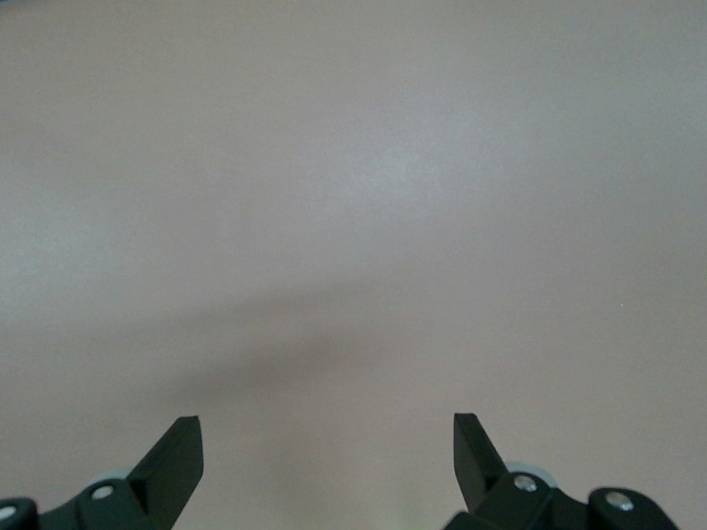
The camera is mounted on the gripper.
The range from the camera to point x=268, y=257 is 24.8 inches.
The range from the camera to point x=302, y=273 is 24.9 inches.
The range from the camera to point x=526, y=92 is 23.9 inches.
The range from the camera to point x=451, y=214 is 24.6 inches.
